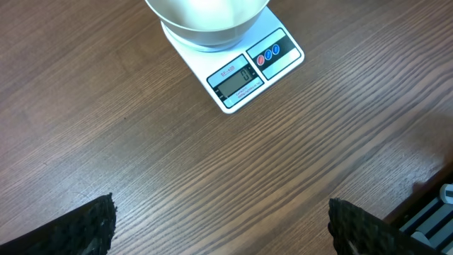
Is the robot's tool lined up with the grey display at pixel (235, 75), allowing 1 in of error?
Yes.
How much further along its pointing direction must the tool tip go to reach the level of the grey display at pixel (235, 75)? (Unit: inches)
10 in.
